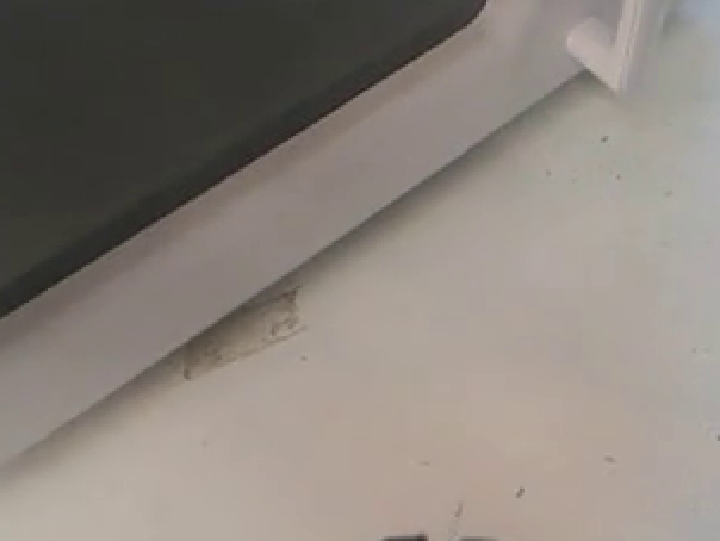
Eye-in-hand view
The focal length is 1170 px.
the surface at (532,420) depth from viewpoint (inches) ... 17.3
the surface at (134,191) camera range (inches) ... 14.6
farther item, the surface at (308,36) vs the surface at (32,94) ... surface at (308,36)
